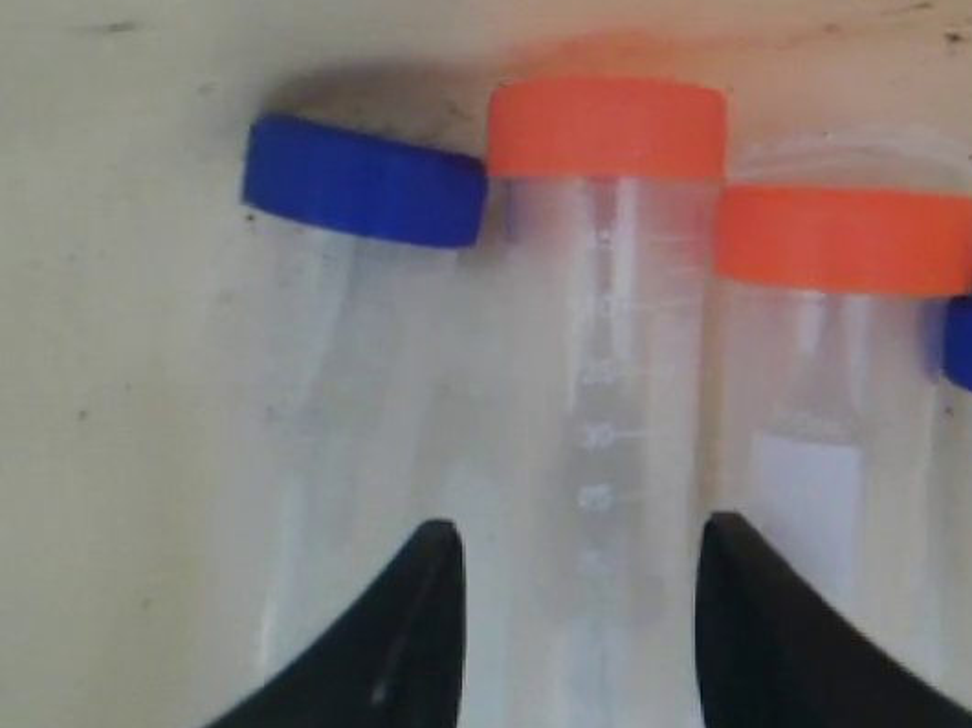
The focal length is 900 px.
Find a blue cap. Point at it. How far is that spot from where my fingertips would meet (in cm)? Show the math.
Where the fingertips would meet: at (580, 584), depth ~ 12.0 cm
Blue cap: at (312, 175), depth ~ 11.6 cm
Ahead = object depth - fingertip depth = 11.6 - 12.0 = -0.4 cm
Right of the fingertips ~ -3.4 cm
Down from the fingertips ~ -5.4 cm
Distance = sqrt(ahead**2 + right**2 + down**2) = sqrt((-0.4)**2 + (-3.4)**2 + (-5.4)**2) = 6.4 cm
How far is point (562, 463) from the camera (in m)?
0.139
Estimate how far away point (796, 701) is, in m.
0.079
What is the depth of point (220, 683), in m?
0.156
